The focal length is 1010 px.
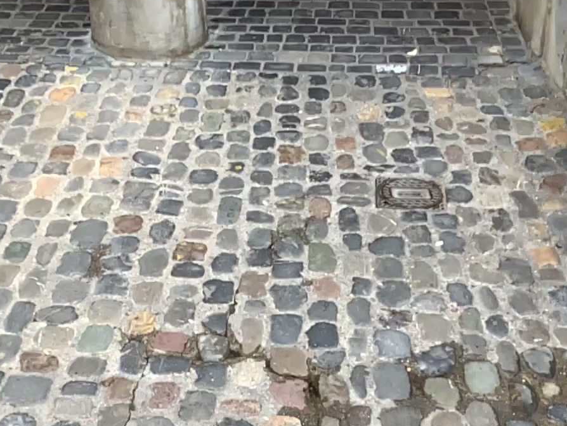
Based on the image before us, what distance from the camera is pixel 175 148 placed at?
3291 mm

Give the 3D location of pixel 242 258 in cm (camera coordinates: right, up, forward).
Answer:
(-11, -12, 275)

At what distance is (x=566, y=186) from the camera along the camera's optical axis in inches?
122

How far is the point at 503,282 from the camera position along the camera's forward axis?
269 centimetres

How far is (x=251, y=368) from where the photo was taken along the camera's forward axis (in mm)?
2356

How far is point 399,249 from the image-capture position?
282 centimetres

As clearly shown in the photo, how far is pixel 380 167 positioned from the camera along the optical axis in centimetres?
321

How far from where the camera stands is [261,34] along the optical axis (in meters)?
4.13

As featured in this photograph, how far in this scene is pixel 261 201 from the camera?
119 inches

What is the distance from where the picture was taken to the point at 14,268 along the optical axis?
2.68m
